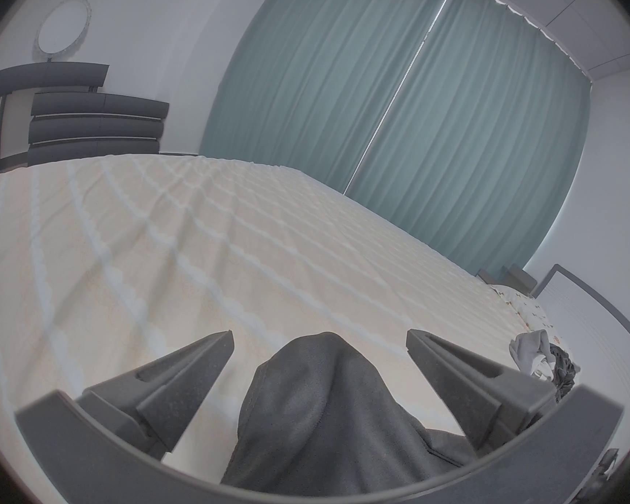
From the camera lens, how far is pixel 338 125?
1.251 metres

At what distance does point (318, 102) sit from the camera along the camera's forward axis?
1225 millimetres

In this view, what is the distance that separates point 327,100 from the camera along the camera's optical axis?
119.9 cm

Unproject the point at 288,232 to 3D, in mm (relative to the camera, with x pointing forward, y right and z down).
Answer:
(366, -51, -38)

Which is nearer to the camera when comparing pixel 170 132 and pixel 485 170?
pixel 485 170

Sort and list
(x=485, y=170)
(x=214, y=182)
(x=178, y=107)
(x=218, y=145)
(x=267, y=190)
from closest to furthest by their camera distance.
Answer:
(x=214, y=182)
(x=267, y=190)
(x=485, y=170)
(x=178, y=107)
(x=218, y=145)

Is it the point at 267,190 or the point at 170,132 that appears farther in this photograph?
the point at 170,132

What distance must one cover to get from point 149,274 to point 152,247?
0.142 feet

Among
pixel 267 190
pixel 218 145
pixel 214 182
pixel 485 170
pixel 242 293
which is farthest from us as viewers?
pixel 218 145

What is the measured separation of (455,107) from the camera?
920mm

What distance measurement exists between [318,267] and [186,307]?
20.1 cm

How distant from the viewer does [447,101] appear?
36.26 inches

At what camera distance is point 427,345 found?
0.071m

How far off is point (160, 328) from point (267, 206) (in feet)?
1.142

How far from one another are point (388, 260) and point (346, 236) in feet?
0.429

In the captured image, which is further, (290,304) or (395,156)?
(395,156)

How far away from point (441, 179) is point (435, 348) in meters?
1.500

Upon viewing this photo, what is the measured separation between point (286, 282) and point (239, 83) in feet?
6.798

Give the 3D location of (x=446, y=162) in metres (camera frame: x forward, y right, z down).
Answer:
(1.097, 0.945, -0.634)

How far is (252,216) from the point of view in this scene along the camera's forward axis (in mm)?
354

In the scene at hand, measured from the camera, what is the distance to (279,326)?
185mm

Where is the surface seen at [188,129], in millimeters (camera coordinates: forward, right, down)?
(1416, -1249, -1178)

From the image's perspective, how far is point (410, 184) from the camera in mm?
1245
